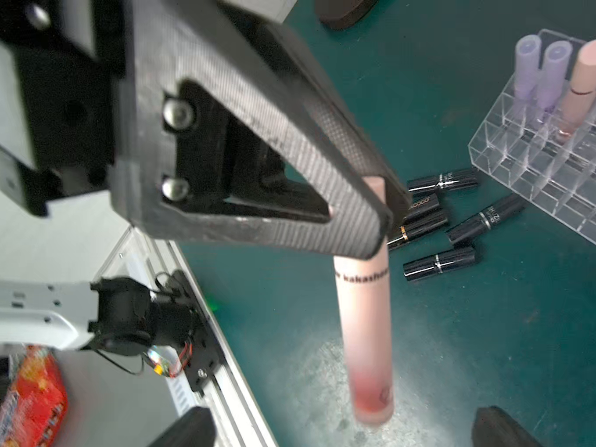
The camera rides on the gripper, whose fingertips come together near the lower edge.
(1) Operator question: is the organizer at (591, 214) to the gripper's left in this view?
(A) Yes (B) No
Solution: B
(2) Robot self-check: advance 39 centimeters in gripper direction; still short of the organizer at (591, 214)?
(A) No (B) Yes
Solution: A
